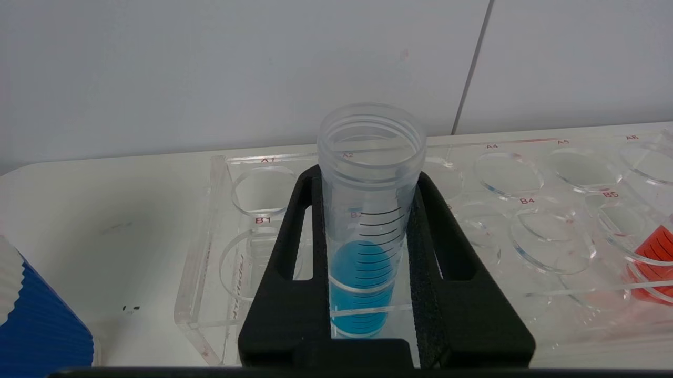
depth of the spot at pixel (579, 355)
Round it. The camera is 18 cm from the spot at pixel (579, 355).
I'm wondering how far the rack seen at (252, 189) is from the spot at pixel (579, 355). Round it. My estimate is 22 cm.
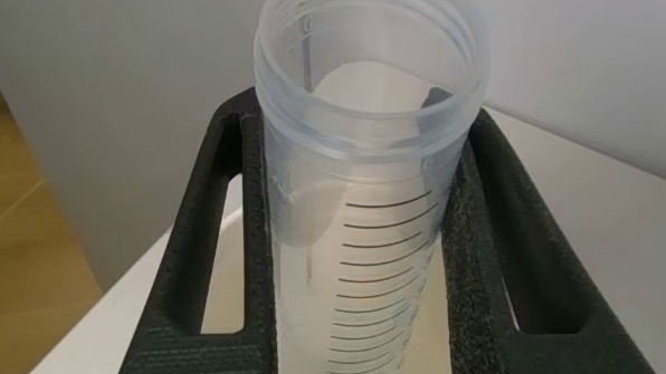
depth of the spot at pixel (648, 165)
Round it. The camera is 32 cm from the spot at pixel (648, 165).
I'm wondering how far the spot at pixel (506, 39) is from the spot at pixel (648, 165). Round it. My estimate is 8 cm.
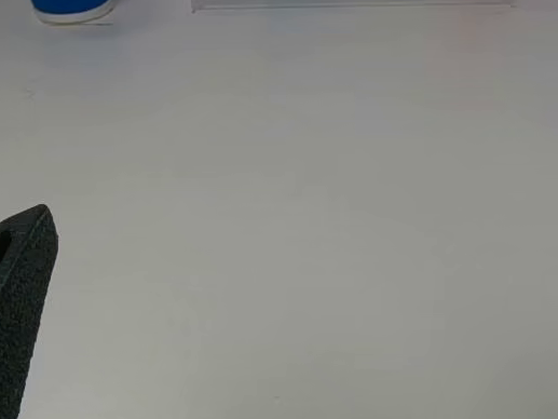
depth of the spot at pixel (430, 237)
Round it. The camera is 32 cm from the spot at pixel (430, 237).
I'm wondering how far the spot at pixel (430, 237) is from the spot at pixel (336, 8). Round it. My estimate is 27 cm.
